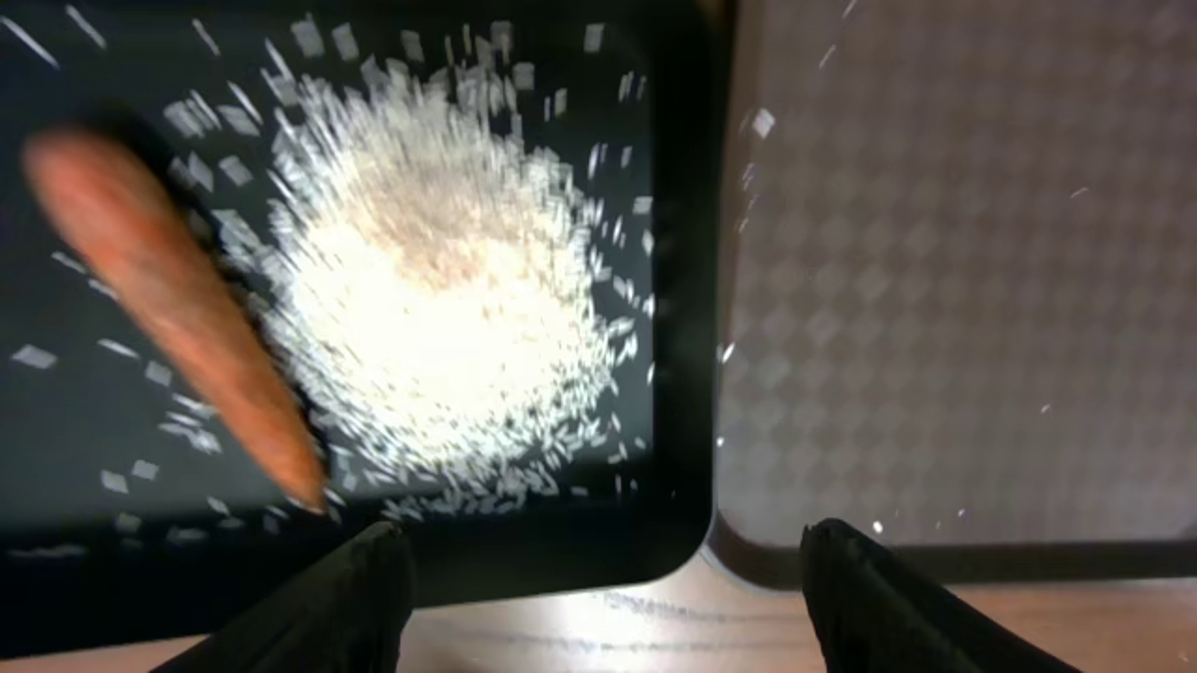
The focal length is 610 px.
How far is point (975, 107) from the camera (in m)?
0.223
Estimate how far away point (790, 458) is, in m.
0.239
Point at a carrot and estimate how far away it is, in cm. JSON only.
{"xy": [105, 202], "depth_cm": 16.1}
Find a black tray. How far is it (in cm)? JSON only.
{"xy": [131, 591], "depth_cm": 19.8}
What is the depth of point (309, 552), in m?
0.210
